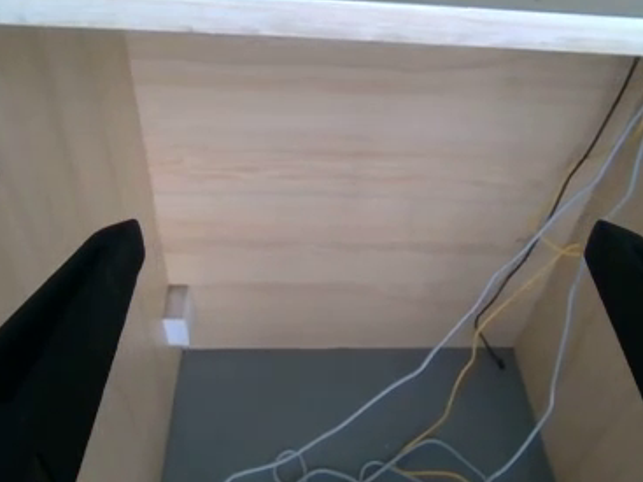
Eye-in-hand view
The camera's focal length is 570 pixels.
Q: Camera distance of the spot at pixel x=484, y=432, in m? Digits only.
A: 1.309
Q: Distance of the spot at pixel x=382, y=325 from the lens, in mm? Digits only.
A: 1375
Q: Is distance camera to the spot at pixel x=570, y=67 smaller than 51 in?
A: yes
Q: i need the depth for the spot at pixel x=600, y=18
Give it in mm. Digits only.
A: 321
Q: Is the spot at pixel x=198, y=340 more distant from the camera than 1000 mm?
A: yes
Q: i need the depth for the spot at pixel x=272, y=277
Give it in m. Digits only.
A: 1.231
